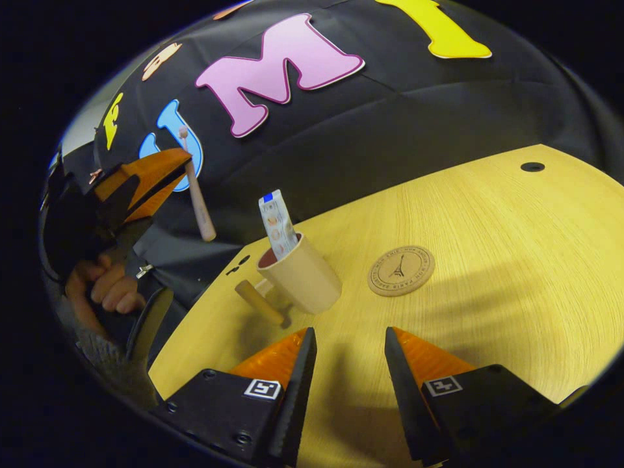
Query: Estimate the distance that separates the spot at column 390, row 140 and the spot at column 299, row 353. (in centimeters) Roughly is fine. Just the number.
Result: 47
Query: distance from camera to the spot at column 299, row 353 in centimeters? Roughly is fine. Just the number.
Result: 11
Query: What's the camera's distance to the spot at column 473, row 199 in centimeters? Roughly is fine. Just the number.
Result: 27
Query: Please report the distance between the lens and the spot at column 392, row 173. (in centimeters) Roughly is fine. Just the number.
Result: 47
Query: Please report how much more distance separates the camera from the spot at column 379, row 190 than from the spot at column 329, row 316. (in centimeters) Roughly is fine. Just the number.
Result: 26
